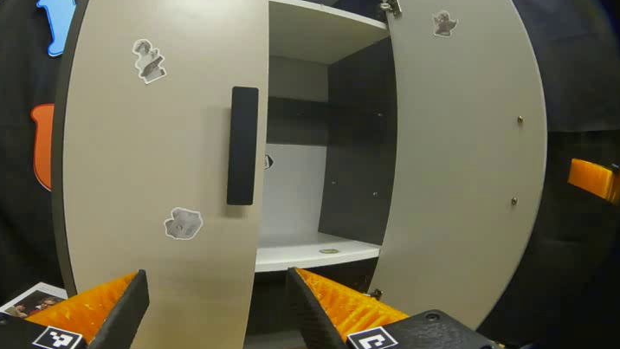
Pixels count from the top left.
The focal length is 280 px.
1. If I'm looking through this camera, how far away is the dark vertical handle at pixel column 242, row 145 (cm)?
28.1 cm
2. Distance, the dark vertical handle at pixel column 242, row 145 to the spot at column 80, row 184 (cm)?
19.3 cm
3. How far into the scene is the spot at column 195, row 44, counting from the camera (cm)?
26.8 cm
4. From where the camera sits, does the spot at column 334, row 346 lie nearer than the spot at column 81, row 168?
yes
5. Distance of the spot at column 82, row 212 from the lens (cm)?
23.2 cm
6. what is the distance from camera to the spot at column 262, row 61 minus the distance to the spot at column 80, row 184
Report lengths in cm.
8.0 cm
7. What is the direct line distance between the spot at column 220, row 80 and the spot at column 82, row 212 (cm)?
24.1 cm
